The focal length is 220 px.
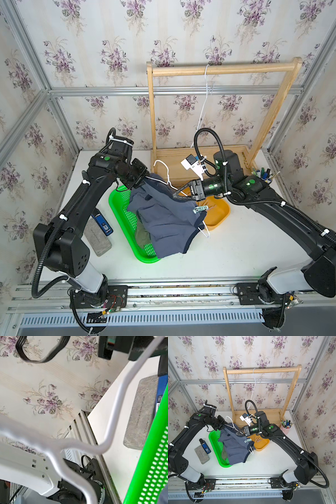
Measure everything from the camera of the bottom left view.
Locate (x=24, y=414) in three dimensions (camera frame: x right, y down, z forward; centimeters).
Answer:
(-20.6, -1.6, 74.0)

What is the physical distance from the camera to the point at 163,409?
1.178 ft

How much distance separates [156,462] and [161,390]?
0.530ft

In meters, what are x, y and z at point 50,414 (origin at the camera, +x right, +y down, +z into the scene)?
(-0.121, -0.015, 0.763)

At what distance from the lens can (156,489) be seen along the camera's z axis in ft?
1.179

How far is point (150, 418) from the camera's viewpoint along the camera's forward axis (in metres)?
0.461

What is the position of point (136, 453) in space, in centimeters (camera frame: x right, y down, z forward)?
(12.0, 7.3, 50.2)

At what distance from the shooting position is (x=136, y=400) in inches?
20.38

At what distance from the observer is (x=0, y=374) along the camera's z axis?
64.5 centimetres

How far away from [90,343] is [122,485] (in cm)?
39.6

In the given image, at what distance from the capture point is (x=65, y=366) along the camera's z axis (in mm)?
681

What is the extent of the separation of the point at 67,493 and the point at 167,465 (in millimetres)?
211

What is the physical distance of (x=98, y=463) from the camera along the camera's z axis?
1.925ft

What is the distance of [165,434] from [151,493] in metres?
0.093

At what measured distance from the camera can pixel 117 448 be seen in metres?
0.557

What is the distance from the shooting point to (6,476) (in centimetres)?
39.2
